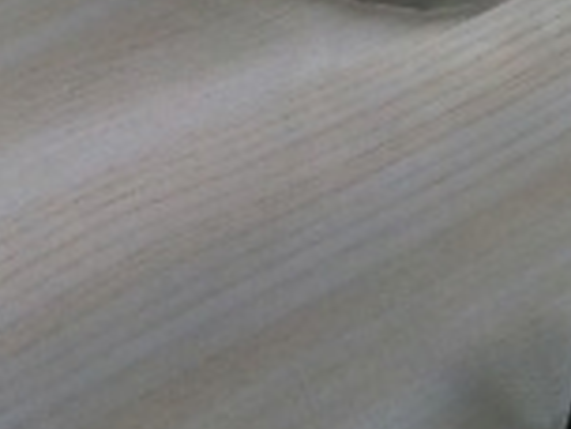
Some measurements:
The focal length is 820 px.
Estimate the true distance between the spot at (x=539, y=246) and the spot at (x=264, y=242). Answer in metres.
0.039 metres
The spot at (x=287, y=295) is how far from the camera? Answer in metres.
0.115 metres
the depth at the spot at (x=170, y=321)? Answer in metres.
0.110 metres
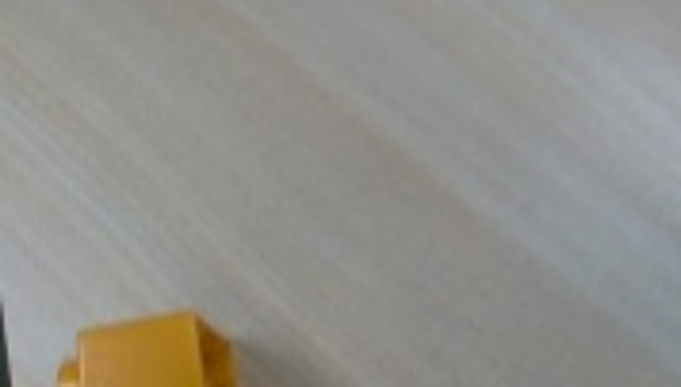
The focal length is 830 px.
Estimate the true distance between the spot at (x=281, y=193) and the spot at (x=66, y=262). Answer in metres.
0.045 metres
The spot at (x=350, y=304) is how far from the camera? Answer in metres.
0.159 metres
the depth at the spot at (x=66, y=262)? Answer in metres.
0.165 metres
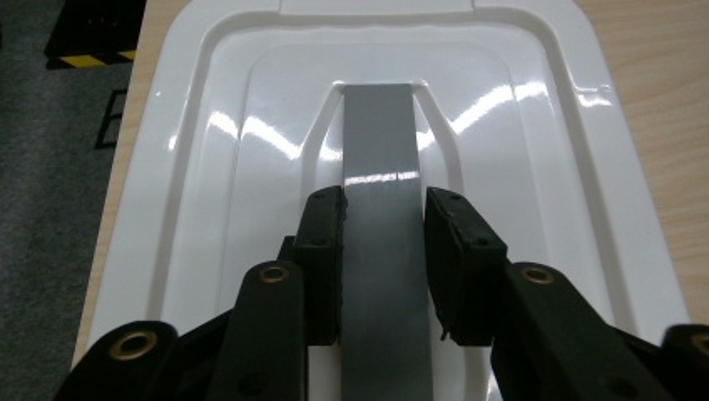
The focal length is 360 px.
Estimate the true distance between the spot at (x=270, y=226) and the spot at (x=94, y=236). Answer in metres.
0.940 metres
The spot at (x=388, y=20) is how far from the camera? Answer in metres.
0.190 metres
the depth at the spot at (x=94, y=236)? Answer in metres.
0.871 metres
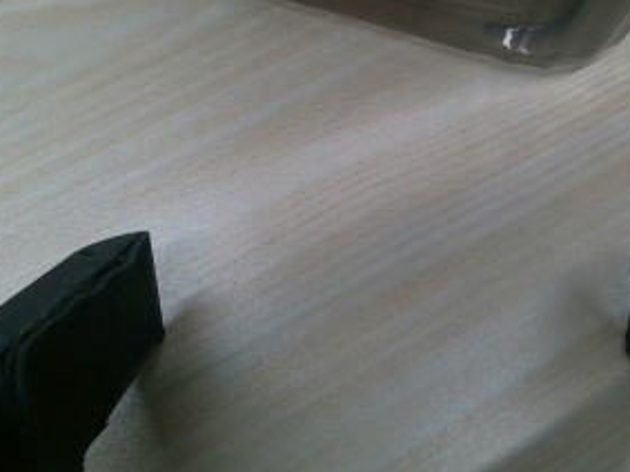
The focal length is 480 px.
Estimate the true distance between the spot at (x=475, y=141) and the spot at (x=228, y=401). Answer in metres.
0.084 metres
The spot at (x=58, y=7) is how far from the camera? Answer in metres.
0.147 metres
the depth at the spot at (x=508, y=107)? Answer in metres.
0.123 metres
